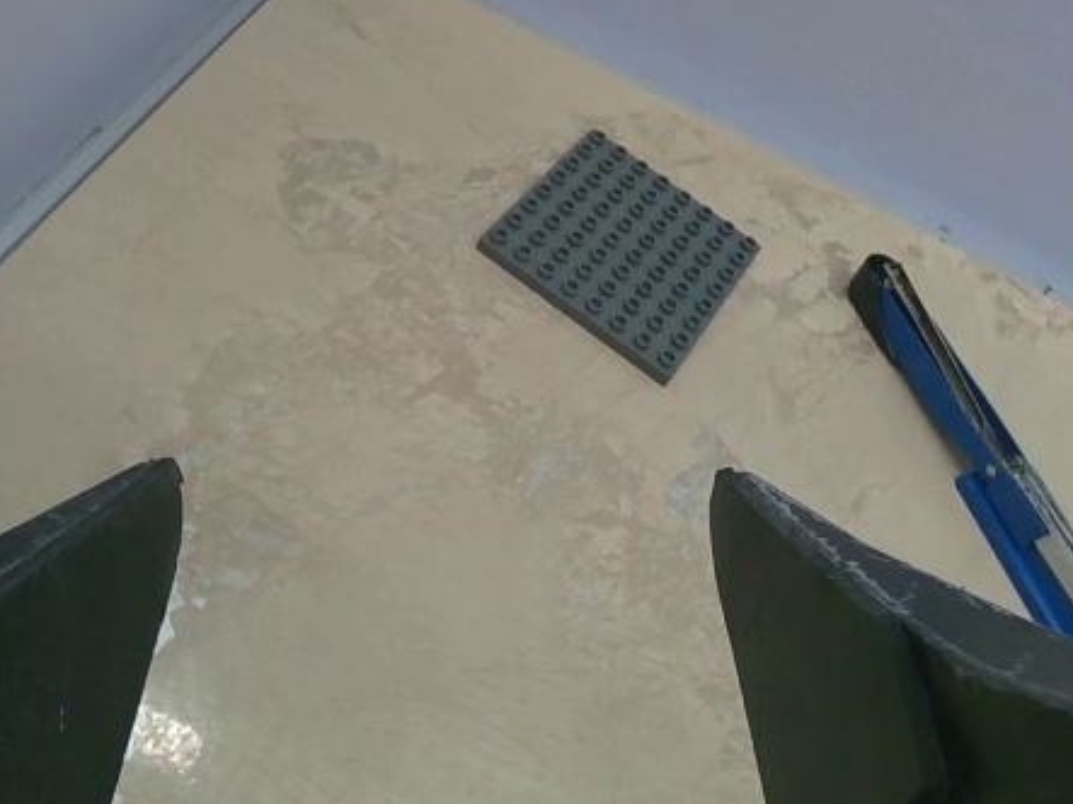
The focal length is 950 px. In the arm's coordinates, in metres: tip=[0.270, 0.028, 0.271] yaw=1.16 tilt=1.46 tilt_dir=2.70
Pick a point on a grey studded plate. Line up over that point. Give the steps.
Grey studded plate: at (614, 243)
Going straight down, the gripper lands at: (294, 784)
Offset right in the image ≈ 0.146 m
Offset up in the image ≈ 0.286 m
Image right, in the arm's axes = (cos(yaw), sin(yaw)) = (cos(1.16), sin(1.16)) = (0.399, 0.917)
Image up, in the arm's axes = (-sin(yaw), cos(yaw)) = (-0.917, 0.399)
Move = offset right * image right + offset up * image up = 0.146 * (0.399, 0.917) + 0.286 * (-0.917, 0.399) = (-0.204, 0.248) m
Goal = tip + move = (0.270, 0.028) + (-0.204, 0.248) = (0.066, 0.276) m
Distance to move = sqrt((-0.204)^2 + 0.248^2) = 0.321 m
Lined up already (within 0.02 m)? 0.321 >= 0.02, so no
